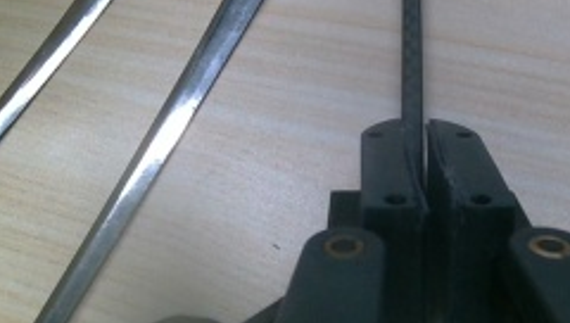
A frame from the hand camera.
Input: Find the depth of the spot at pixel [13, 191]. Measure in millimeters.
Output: 131 mm
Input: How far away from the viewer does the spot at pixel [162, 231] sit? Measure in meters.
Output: 0.121 m
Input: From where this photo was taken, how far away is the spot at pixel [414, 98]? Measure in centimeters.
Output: 12.2 cm
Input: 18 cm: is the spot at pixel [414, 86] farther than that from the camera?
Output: no
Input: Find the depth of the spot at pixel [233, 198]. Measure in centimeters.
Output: 12.1 cm
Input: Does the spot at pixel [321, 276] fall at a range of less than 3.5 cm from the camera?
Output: no
